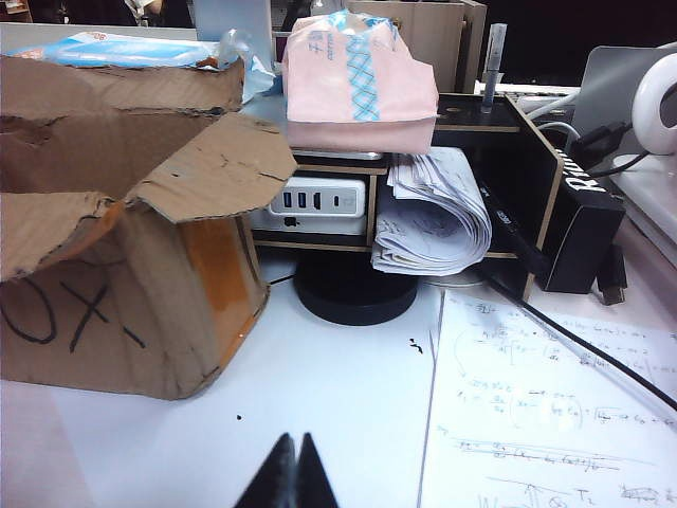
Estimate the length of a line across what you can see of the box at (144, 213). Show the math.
Physical size ≈ 21.7 cm
Edges: (140, 393), (149, 69)
Size in pixels = √((149 − 140)² + (393 − 69)²) = 324 px
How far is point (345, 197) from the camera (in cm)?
36.1
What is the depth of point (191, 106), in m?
0.305
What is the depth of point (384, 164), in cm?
35.3
